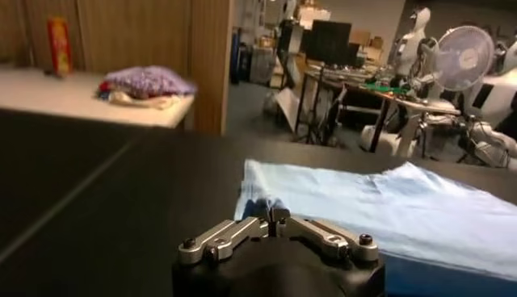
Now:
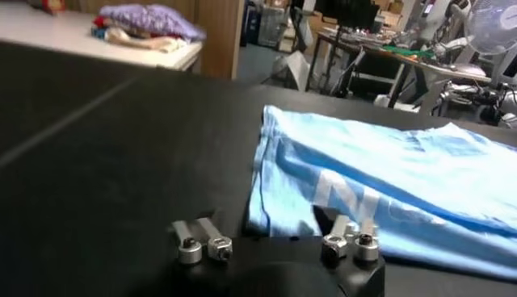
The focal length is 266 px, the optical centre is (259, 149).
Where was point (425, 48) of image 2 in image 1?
[402, 82]
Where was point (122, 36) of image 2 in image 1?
[124, 98]
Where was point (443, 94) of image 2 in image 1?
[422, 125]
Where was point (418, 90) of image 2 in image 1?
[401, 120]
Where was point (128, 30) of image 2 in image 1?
[129, 92]
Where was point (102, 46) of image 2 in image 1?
[106, 108]
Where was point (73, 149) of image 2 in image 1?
[89, 212]
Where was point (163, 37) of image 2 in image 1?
[159, 97]
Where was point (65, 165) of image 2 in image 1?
[84, 227]
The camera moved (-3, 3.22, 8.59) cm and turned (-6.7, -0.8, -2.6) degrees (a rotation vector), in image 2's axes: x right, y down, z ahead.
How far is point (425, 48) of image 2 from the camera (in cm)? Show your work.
Match in image 1: (402, 82)
Lens distortion: small
With the camera's turn undone = (402, 82) rotated by (6.7, 0.8, 2.6) degrees = (416, 54)
Parallax in x = 416 − 425 = -9 px, too small to triangulate
Estimated depth ≈ 243.5 cm
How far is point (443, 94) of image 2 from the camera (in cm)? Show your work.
Match in image 1: (422, 125)
Lens distortion: small
With the camera's turn undone = (422, 125) rotated by (6.7, 0.8, 2.6) degrees = (431, 101)
Parallax in x = 431 − 443 = -12 px
Pixels from centre = 431 − 259 = 172 px
Depth = (focal length × move right − pixels from centre × move ahead) / parallax = (266 × (-3) − 172 × 8.59) / (-12) = (-798 − 1477.48) / (-12) = -2275.48 / (-12) = 189.6 cm
